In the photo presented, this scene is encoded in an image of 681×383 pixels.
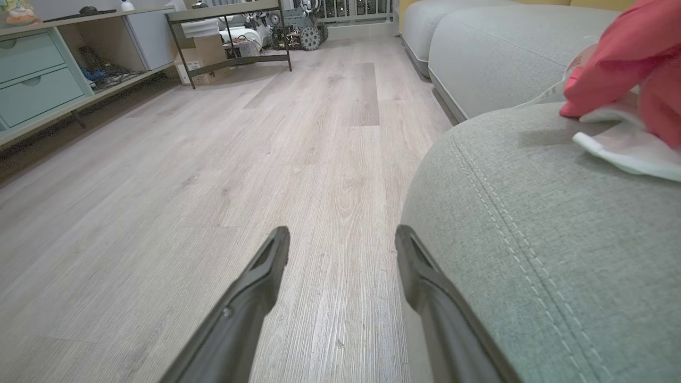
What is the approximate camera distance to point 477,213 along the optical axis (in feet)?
0.646

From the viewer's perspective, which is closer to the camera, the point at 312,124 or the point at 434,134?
the point at 434,134

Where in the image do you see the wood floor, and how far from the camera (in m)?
(212,186), 0.874 m

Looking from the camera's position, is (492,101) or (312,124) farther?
(312,124)

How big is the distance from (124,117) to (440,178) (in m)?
1.968

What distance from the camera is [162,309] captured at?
53.0cm

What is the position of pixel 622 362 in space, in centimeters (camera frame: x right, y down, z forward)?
(11.4, 6.9, 10.1)

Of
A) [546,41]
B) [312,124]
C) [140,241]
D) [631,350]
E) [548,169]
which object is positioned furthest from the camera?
[312,124]

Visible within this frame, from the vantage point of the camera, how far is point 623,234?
0.444 ft

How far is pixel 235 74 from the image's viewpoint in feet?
7.125

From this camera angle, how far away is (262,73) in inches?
82.50

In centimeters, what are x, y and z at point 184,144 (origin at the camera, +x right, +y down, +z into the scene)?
(-68.1, -20.7, 115.9)

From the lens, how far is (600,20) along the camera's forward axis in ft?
2.093

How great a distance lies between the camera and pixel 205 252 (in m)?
0.642

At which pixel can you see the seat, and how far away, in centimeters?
(532, 240), 15.7 centimeters

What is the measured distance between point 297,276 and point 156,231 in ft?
1.466

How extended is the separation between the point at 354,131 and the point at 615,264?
1034mm

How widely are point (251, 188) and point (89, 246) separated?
45.2 centimetres

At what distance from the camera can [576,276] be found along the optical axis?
5.17 inches
